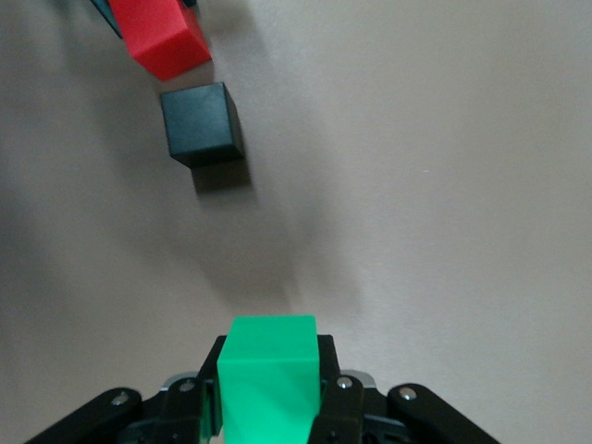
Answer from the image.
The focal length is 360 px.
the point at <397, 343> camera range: 8.3 inches.
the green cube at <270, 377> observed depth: 4.6 inches.
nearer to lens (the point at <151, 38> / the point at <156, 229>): The point at <151, 38>.
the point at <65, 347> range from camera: 8.4 inches.
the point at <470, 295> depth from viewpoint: 8.4 inches.
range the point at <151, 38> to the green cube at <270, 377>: 6.7 inches.
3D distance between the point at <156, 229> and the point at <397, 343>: 6.3 inches.
